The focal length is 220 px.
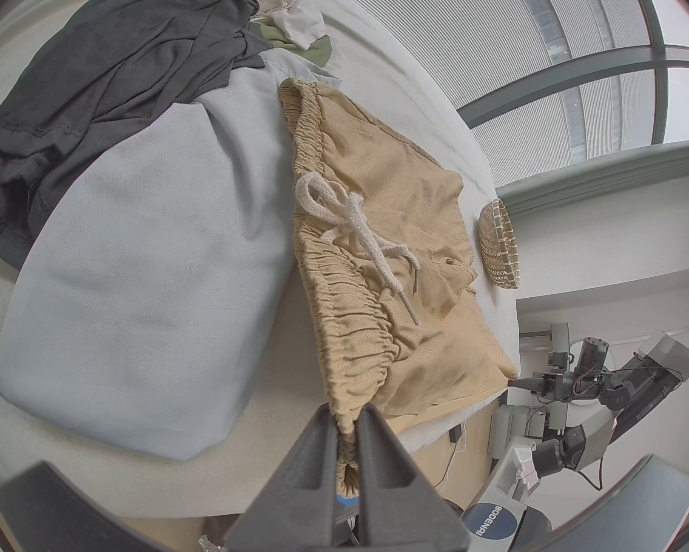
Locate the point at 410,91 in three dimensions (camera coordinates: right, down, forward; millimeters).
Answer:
(179, -502, 486)

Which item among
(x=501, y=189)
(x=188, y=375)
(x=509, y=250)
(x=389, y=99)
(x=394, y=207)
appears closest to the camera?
(x=188, y=375)

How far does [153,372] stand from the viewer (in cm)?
7.3

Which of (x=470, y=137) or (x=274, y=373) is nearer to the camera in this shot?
(x=274, y=373)

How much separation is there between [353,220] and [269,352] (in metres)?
0.11

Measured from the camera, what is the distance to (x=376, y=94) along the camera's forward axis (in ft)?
1.16

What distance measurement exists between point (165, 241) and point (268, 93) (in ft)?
0.56

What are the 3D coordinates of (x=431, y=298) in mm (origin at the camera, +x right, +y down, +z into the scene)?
(106, 26, 257)

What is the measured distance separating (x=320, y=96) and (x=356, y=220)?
0.547 ft

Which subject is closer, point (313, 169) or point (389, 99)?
point (313, 169)

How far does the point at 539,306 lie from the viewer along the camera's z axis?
1703 mm

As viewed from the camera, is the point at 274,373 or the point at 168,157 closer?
the point at 168,157

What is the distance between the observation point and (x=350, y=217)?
0.14m

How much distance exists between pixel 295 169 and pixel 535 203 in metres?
2.21

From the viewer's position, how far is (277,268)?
161 millimetres

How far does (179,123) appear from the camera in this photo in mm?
105

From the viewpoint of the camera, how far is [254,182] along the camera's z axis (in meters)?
0.15

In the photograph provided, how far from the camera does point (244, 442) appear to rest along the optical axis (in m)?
0.12

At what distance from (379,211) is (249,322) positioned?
0.638ft

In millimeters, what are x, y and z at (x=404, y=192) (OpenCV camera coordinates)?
(90, -125, 314)

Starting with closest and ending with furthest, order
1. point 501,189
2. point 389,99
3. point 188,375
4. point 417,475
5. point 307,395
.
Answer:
point 417,475 → point 188,375 → point 307,395 → point 389,99 → point 501,189

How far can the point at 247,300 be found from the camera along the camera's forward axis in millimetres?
133

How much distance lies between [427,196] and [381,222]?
6.75 inches
